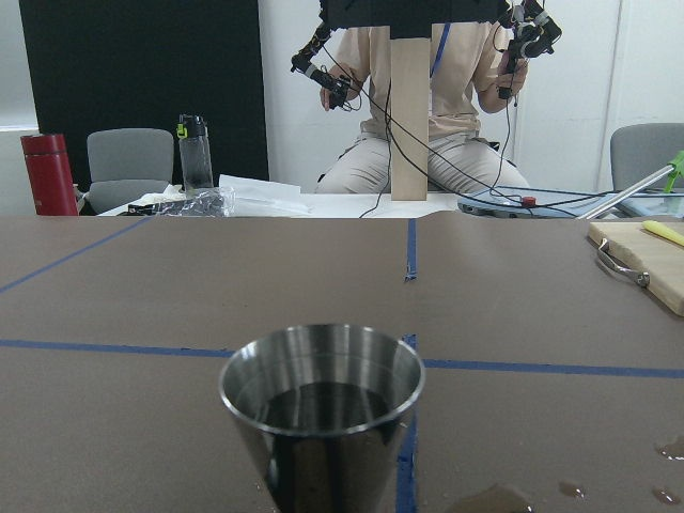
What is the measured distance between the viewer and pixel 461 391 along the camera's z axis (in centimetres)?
30.8

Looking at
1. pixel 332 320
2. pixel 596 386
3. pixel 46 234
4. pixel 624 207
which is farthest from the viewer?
pixel 624 207

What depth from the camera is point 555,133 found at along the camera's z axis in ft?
8.046

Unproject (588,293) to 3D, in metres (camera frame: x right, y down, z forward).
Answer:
(0.220, 0.031, 0.445)

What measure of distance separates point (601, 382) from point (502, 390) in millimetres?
64

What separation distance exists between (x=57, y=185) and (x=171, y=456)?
28.48 inches

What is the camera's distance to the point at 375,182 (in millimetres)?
1554

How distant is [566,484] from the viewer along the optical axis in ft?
0.767

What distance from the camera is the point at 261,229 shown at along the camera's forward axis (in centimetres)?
68.6

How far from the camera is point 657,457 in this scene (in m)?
0.248

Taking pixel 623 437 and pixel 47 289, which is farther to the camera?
pixel 47 289

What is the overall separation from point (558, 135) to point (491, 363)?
95.49 inches

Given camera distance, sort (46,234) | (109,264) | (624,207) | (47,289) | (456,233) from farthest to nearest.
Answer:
(624,207)
(46,234)
(456,233)
(109,264)
(47,289)

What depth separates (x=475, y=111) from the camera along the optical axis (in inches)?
66.47

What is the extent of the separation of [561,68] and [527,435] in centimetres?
249.8

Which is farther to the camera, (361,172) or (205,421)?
(361,172)

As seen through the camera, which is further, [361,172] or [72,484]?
[361,172]

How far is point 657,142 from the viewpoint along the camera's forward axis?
187.5 centimetres

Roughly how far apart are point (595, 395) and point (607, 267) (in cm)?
24.4

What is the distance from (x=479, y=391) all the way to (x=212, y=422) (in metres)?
0.161

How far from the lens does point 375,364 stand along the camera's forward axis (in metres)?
0.133

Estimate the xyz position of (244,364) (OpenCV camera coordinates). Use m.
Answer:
(-0.025, 0.027, 0.128)

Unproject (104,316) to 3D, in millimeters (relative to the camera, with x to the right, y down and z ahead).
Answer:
(-206, 50, 430)
